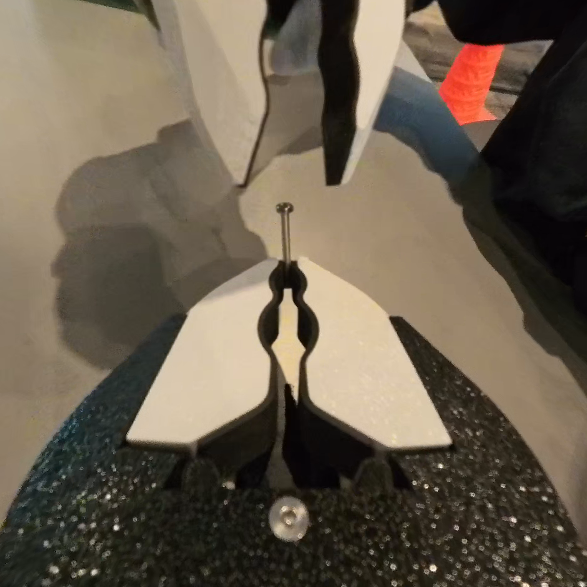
measured depth of the screw at [285, 231] = 123 millimeters.
the spot at [578, 4] z distance from camera = 236 millimeters.
the spot at [142, 9] or the spot at [318, 120] farther away = The spot at [318, 120].
sensor-to-spot at [409, 403] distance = 73 millimeters.
depth gap the spot at [1, 71] vs the spot at [152, 203] = 32 millimeters.
the spot at [327, 308] observed depth = 99 millimeters.
